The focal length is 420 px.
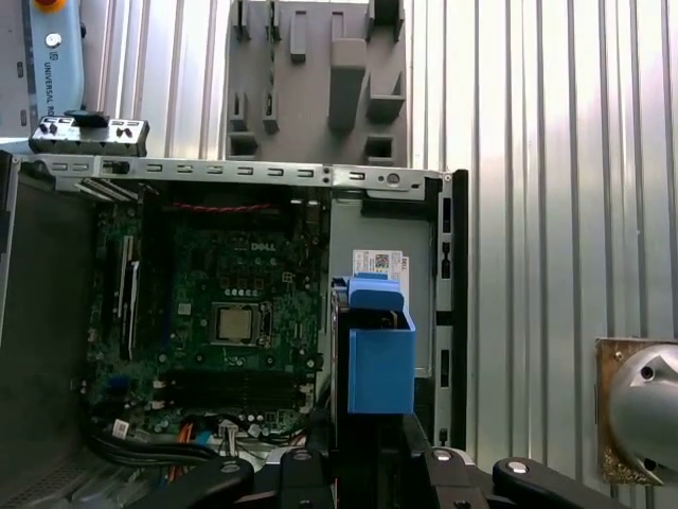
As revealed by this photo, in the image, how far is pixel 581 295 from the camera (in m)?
0.479

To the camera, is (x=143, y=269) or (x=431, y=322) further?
(x=143, y=269)

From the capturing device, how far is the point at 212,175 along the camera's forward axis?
30.4cm

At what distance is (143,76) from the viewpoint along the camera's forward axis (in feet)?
1.599

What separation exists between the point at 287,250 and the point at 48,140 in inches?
9.21

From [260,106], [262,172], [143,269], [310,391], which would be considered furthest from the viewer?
[260,106]

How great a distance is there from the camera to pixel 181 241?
1.487 ft

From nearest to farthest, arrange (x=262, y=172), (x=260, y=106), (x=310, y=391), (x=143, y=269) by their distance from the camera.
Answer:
(x=262, y=172) < (x=143, y=269) < (x=310, y=391) < (x=260, y=106)

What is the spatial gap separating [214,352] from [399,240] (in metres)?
0.244

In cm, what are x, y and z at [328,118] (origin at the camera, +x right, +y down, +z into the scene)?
(-1.2, -16.1, 47.9)

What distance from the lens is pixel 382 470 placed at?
0.129 meters

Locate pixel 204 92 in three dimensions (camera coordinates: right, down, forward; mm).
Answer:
(-157, -195, 488)

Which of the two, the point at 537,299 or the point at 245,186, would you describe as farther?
the point at 537,299

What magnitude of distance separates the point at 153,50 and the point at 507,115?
0.429 meters

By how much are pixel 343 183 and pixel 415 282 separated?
3.59 inches

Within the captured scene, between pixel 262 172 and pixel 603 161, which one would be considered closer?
pixel 262 172

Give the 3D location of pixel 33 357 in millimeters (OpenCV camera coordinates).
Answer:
(-264, 85, 358)

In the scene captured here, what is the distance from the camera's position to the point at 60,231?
0.391 meters

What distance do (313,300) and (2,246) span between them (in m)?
0.269

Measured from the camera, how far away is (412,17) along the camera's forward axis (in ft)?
1.662

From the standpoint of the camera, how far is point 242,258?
0.447m

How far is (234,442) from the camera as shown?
40.4 cm

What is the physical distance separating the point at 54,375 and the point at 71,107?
27.6cm
